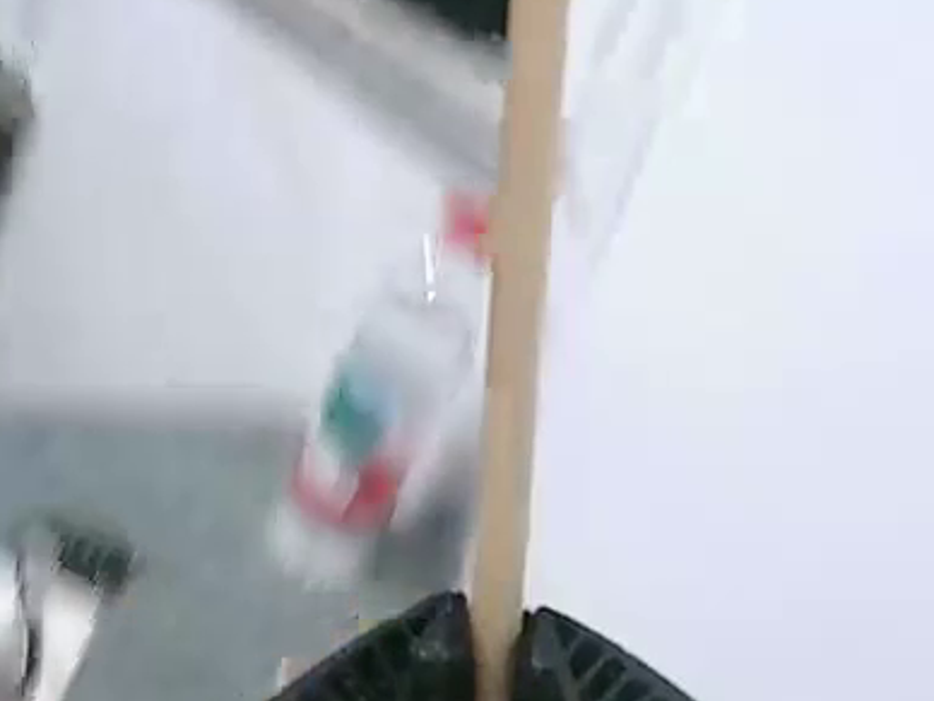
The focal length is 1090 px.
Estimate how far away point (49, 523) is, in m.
0.59
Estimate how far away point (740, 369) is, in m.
0.54
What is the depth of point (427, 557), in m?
0.68
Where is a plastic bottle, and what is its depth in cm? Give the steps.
Position in the image: (410, 355)
Edge pixels: (337, 364), (442, 417)
Size in the image = sqrt((442 - 337)^2 + (417 - 364)^2) = 118 px
Actual size: about 6.4 cm
Depth = focal length * actual size / size in the image = 1090 * 6.4 / 118 = 59.1 cm
